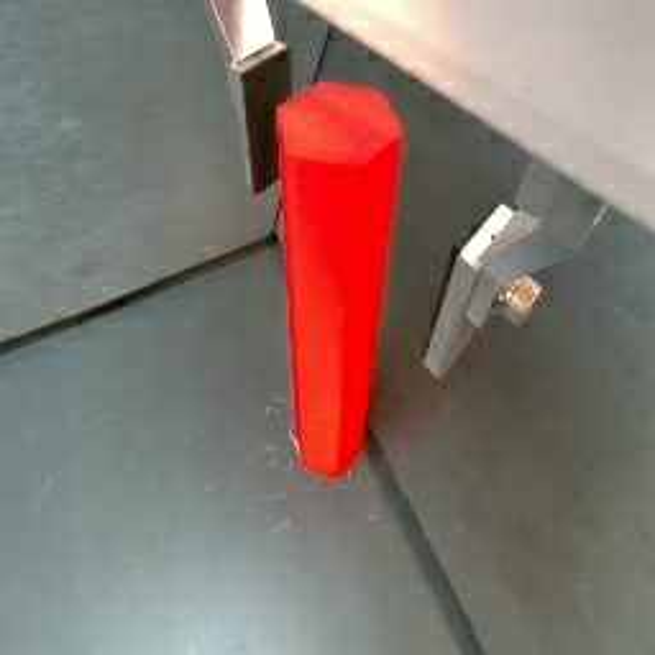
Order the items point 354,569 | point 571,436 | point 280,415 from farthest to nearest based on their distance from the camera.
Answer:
point 280,415
point 354,569
point 571,436

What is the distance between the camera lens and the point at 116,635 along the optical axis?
187 mm

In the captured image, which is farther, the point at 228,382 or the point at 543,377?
the point at 228,382

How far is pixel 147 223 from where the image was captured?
0.288 meters

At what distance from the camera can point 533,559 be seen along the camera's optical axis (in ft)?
0.551

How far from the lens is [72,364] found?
26.5 centimetres

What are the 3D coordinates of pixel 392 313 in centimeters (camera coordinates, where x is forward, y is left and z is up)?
(23.3, -4.2, 0.7)

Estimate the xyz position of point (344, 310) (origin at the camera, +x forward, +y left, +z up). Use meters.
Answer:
(0.148, -0.009, 0.005)

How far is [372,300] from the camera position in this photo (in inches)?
6.12

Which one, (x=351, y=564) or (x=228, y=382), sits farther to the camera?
(x=228, y=382)

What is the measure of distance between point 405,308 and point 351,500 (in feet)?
0.281

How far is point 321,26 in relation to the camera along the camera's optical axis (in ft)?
1.043

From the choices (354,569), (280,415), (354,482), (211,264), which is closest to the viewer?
(354,569)

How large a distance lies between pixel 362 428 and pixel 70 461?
16.9cm

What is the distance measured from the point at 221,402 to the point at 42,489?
0.339 ft

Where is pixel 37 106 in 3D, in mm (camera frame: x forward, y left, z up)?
(261, 186, 111)

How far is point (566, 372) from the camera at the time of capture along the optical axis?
0.566ft

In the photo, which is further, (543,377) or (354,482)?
(354,482)

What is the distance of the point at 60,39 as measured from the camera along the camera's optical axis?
0.863 ft

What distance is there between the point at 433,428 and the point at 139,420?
0.173 meters

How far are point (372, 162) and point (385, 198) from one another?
1.5cm

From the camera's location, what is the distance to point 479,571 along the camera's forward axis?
18.0 cm

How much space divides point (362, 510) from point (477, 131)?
0.168 m
